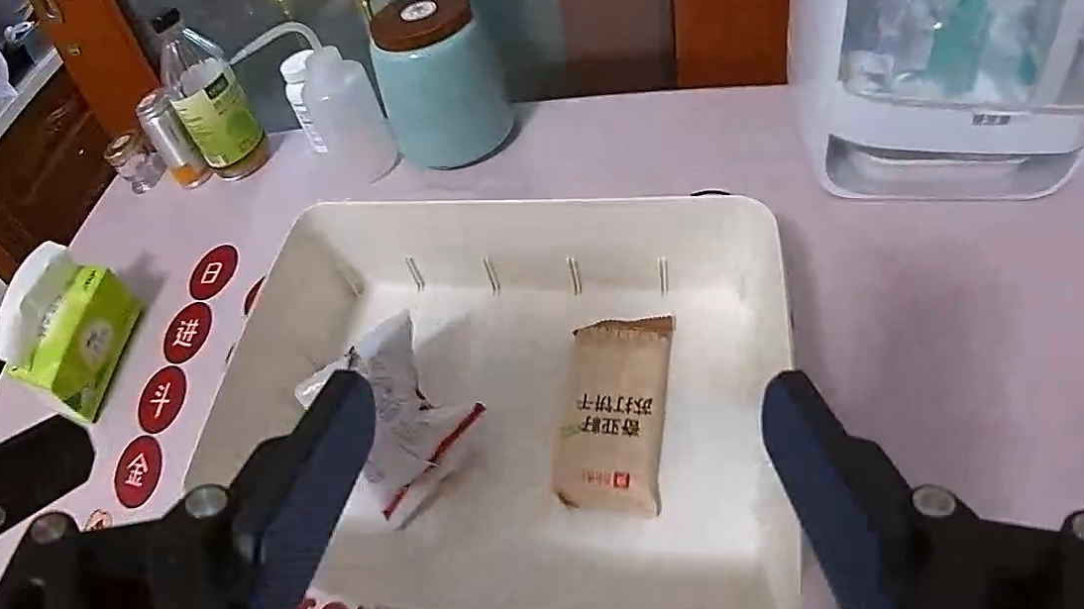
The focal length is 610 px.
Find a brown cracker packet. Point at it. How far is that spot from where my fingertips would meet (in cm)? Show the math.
Where the fingertips would meet: pixel (572, 381), depth: about 12.9 cm
Brown cracker packet: pixel (612, 420), depth: about 34.0 cm
Forward = object depth - fingertip depth = 34.0 - 12.9 = 21.1 cm
Right of the fingertips: about 2.5 cm
Down from the fingertips: about 8.4 cm
Total distance = sqrt(forward^2 + right^2 + down^2) = sqrt(21.1^2 + 2.5^2 + 8.4^2) = 22.8 cm
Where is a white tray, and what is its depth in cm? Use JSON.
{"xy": [496, 285], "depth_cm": 42.5}
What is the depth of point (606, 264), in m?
0.40
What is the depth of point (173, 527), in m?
0.06
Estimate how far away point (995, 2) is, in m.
0.32
